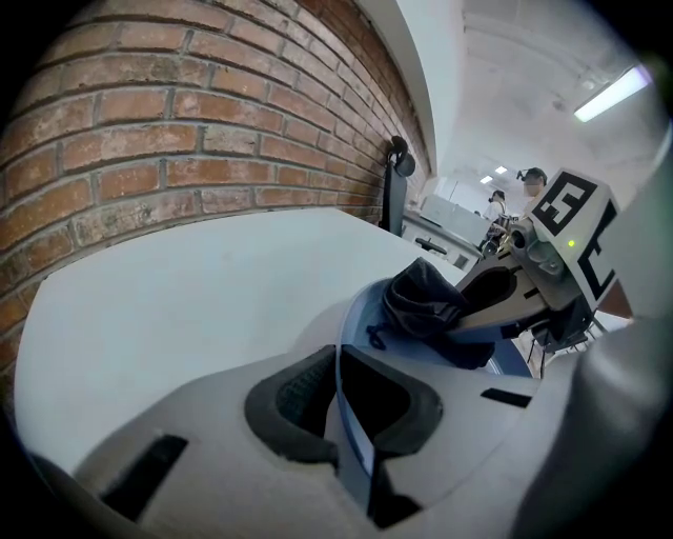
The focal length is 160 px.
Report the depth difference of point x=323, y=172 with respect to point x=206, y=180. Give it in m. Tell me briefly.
The additional distance from the camera to point x=323, y=172, beyond point x=206, y=180, is 0.240 meters.
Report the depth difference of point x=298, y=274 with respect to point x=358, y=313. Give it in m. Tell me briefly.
The additional distance from the camera to point x=298, y=274, beyond point x=358, y=313, is 0.064 meters.
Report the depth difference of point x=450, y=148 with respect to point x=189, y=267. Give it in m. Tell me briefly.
The additional distance from the camera to point x=450, y=148, beyond point x=189, y=267, is 1.640 meters.
